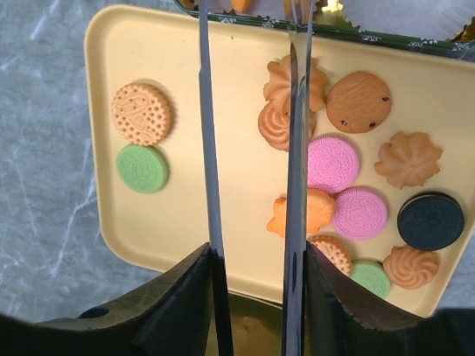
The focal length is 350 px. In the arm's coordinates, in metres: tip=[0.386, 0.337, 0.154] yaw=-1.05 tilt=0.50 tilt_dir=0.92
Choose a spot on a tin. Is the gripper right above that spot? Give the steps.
Tin: at (334, 22)
Where the gripper would land: (300, 163)
Gap right in the image ≈ 0.020 m
Gap up in the image ≈ 0.096 m
Image right, in the arm's axes = (cos(yaw), sin(yaw)) = (cos(-1.05), sin(-1.05)) = (0.498, -0.867)
Image up, in the arm's axes = (-sin(yaw), cos(yaw)) = (0.867, 0.498)
Move = gap right * image right + gap up * image up = 0.020 * (0.498, -0.867) + 0.096 * (0.867, 0.498) = (0.093, 0.030) m
Goal = tip + move = (0.386, 0.337) + (0.093, 0.030) = (0.479, 0.367) m
Distance to move = sqrt(0.093^2 + 0.030^2) = 0.098 m
Lined up (within 0.02 m)? 0.098 >= 0.02, so no
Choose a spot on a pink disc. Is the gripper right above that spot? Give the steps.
Pink disc: at (332, 163)
Where the gripper would land: (300, 163)
Gap right in the image ≈ 0.024 m
Gap up in the image ≈ 0.004 m
Image right, in the arm's axes = (cos(yaw), sin(yaw)) = (cos(-1.05), sin(-1.05)) = (0.498, -0.867)
Image up, in the arm's axes = (-sin(yaw), cos(yaw)) = (0.867, 0.498)
Move = gap right * image right + gap up * image up = 0.024 * (0.498, -0.867) + 0.004 * (0.867, 0.498) = (0.015, -0.019) m
Goal = tip + move = (0.386, 0.337) + (0.015, -0.019) = (0.401, 0.318) m
Distance to move = sqrt(0.015^2 + (-0.019)^2) = 0.024 m
Lined up (within 0.02 m)? 0.024 >= 0.02, so no
